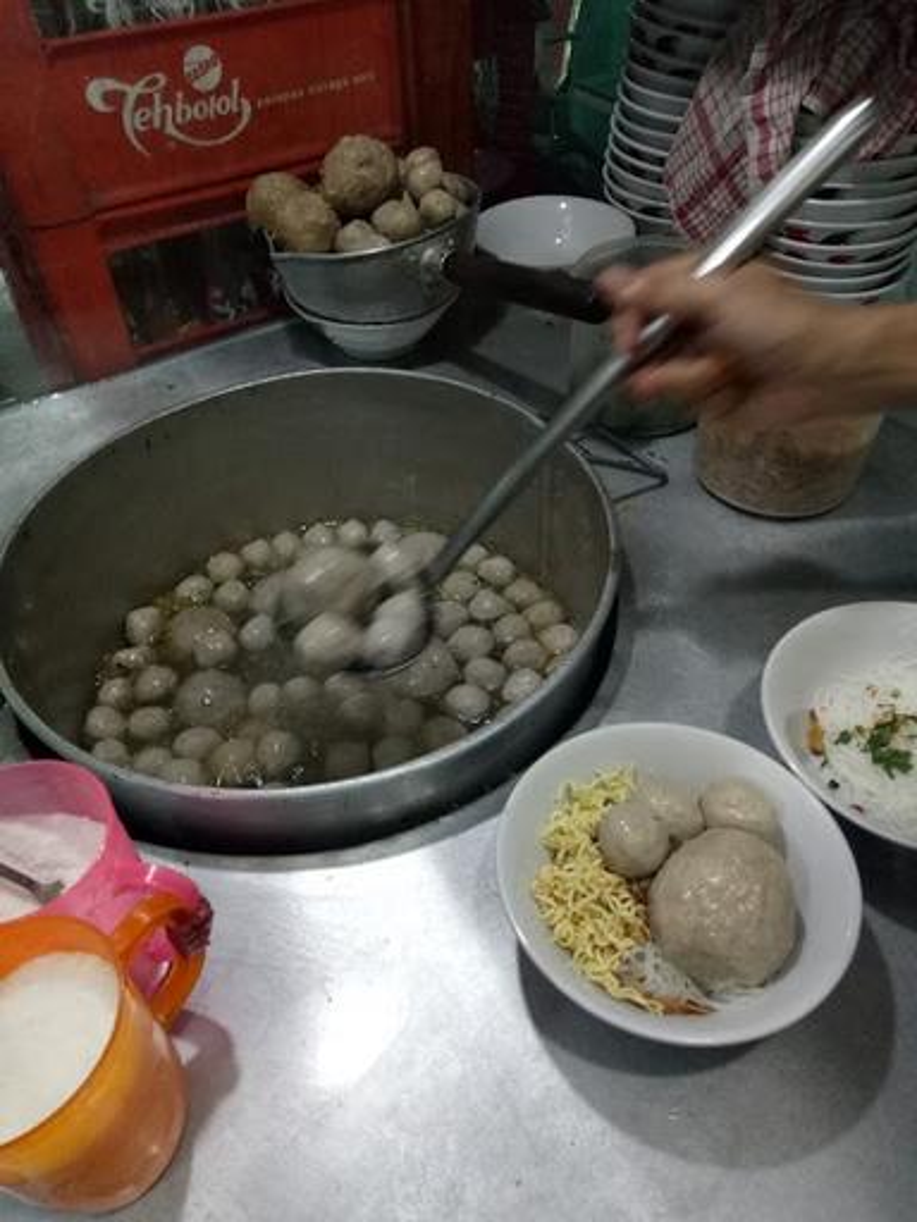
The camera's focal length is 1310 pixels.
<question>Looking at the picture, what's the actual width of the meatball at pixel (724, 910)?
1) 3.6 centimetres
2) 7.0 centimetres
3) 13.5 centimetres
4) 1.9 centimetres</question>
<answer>2) 7.0 centimetres</answer>
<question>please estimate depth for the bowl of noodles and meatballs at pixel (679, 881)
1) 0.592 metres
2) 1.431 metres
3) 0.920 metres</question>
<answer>1) 0.592 metres</answer>
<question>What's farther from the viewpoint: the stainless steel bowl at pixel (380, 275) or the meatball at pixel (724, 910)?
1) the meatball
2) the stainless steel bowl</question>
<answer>2) the stainless steel bowl</answer>
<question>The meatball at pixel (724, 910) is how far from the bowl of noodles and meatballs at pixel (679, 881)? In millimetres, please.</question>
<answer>27 millimetres</answer>
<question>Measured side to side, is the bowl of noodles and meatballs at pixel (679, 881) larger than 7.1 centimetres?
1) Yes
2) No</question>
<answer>1) Yes</answer>
